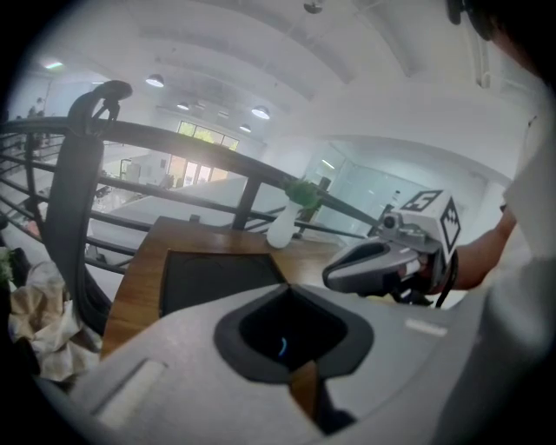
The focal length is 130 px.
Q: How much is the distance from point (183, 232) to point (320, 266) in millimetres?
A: 554 mm
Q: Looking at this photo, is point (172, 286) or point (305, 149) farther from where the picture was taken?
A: point (305, 149)
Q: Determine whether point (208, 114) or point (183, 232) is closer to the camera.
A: point (183, 232)
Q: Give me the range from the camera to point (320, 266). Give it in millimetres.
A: 566 mm
